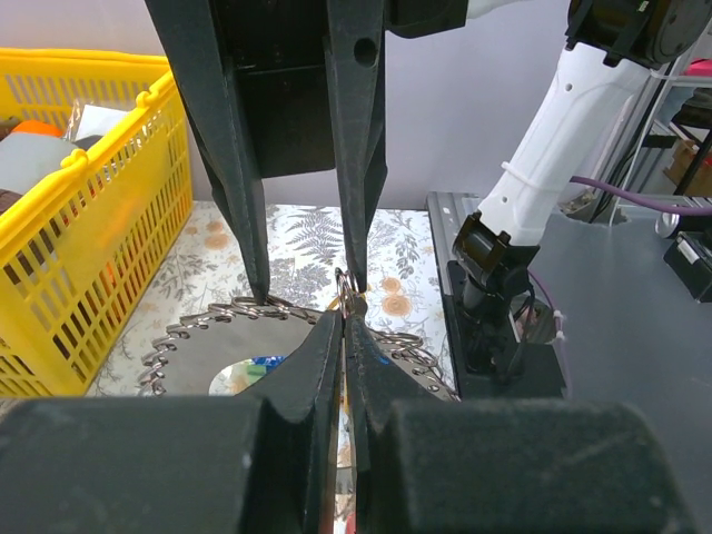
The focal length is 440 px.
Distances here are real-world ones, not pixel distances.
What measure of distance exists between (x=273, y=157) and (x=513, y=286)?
38.8cm

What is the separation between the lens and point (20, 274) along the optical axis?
34.9 cm

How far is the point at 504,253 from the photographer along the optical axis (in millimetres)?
471

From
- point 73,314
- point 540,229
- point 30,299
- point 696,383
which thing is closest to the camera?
point 30,299

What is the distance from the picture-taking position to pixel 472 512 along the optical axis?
0.029m

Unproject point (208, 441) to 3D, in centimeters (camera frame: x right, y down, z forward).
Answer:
(-1.0, 1.2, 3.1)

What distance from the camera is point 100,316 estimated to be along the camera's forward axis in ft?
1.601

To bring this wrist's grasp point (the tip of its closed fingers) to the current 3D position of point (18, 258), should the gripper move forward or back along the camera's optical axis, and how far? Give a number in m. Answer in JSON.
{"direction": "forward", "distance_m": 0.200}

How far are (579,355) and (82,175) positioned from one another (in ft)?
1.929

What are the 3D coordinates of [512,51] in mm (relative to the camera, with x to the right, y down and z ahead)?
(245, -326, 643)

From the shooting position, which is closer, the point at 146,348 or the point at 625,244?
the point at 146,348

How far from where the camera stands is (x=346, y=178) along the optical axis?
14.7 centimetres

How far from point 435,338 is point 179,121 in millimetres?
471

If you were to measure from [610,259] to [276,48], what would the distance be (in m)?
0.686

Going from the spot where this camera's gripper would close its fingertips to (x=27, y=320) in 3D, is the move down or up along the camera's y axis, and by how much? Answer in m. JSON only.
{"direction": "down", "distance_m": 0.025}

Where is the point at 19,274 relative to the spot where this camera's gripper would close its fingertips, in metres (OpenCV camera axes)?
(-0.264, -0.015, 0.200)

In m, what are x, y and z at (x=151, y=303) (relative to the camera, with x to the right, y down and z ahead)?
(-0.266, 0.044, 0.591)

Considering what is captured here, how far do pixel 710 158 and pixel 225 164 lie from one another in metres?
2.241

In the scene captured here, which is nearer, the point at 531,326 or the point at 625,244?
the point at 531,326

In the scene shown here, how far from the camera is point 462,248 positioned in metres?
0.515

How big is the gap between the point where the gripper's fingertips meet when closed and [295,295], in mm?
466

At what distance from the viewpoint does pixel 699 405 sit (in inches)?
19.55

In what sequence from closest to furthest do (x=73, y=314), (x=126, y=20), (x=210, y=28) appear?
(x=210, y=28), (x=73, y=314), (x=126, y=20)

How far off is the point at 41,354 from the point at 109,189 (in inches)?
7.08

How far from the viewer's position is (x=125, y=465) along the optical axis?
0.030m

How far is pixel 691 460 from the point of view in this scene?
0.449 meters

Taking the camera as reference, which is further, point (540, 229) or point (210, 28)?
point (540, 229)
